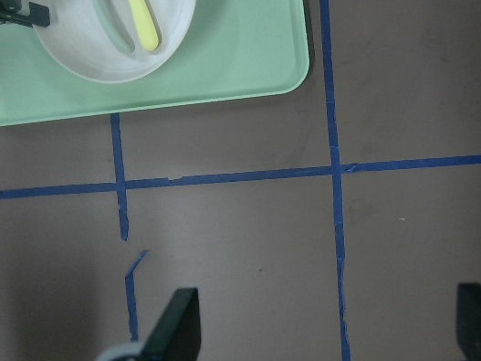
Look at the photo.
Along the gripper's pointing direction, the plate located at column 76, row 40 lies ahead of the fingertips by 0.322 meters.
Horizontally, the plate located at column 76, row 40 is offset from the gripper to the left.
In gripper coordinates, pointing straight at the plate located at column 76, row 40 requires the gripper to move up.
